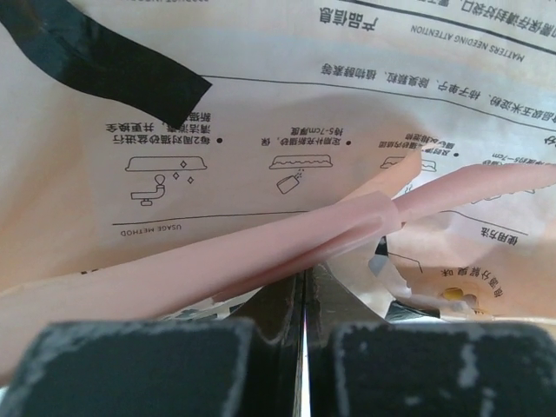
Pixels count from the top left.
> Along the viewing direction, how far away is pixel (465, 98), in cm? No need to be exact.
13
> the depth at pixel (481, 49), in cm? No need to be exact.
12
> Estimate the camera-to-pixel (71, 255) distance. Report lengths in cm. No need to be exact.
13
